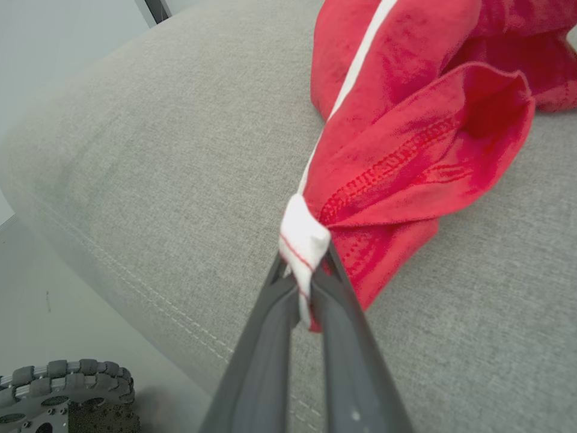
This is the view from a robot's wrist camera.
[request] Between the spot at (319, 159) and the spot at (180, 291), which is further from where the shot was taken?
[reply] The spot at (180, 291)
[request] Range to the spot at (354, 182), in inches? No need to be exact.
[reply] Approximately 4 inches
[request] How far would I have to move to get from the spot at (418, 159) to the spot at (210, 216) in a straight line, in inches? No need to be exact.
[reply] Approximately 5 inches
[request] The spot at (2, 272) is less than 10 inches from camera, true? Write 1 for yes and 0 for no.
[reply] 0
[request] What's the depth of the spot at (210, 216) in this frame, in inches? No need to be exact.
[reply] Approximately 7 inches
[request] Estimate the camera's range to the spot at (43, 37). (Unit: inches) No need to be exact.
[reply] Approximately 27 inches
